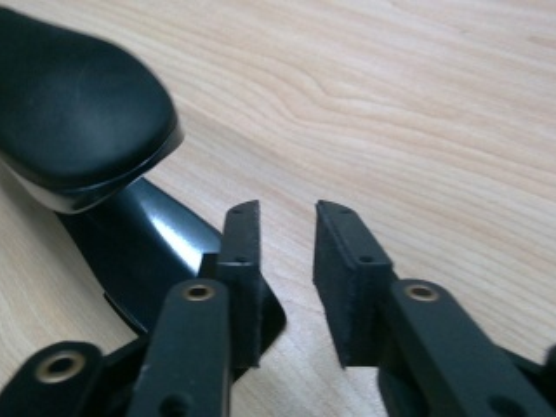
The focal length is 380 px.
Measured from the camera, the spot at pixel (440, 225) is 0.163 meters away.
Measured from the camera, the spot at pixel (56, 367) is 0.056 meters away.
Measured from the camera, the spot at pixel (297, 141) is 0.199 meters away.
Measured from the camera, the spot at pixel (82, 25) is 0.296 meters away.
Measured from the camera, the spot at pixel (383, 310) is 0.074 meters away.
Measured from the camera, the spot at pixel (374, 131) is 0.199 meters away.
